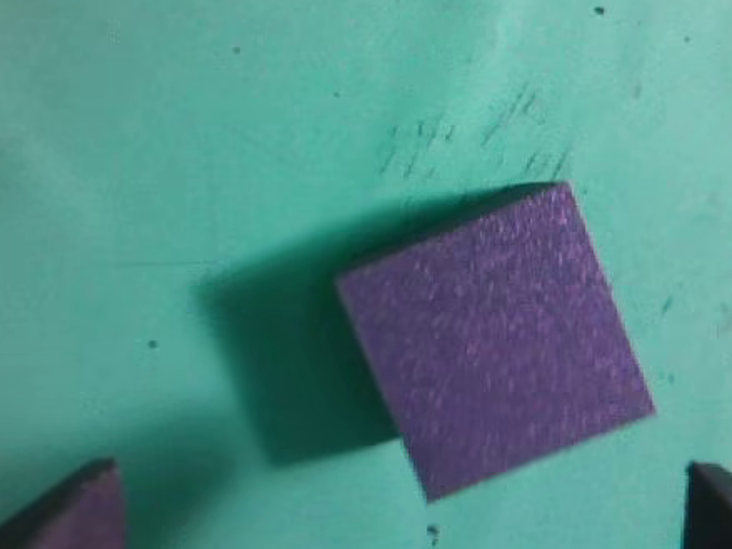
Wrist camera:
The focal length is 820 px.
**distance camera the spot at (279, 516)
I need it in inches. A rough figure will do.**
9 inches

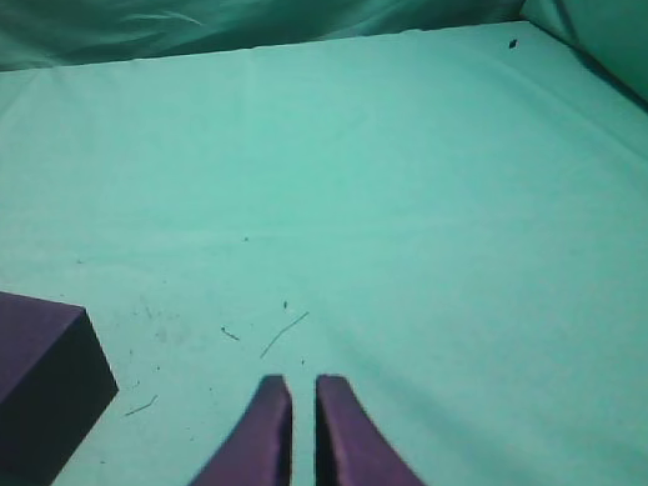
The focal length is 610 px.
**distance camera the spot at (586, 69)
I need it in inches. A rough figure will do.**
21 inches

